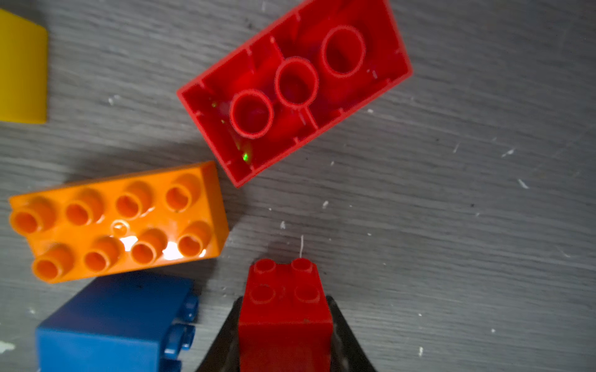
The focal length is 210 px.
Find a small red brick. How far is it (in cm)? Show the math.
Location: (286, 315)
Edges: (240, 315), (331, 315)
Apparent size = 331 - 240 = 91 px
Actual size ≈ 3.1 cm
Distance from the camera = focal length · actual size / apparent size = 210 · 3.1 / 91 = 7.2 cm
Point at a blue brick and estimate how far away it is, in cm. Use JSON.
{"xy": [112, 322], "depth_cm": 7.4}
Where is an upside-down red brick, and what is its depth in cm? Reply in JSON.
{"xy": [294, 93], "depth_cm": 7.4}
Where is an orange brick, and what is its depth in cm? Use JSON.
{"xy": [119, 222], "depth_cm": 7.1}
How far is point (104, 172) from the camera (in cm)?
8.3
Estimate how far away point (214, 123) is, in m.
0.071
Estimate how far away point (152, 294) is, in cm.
8.7
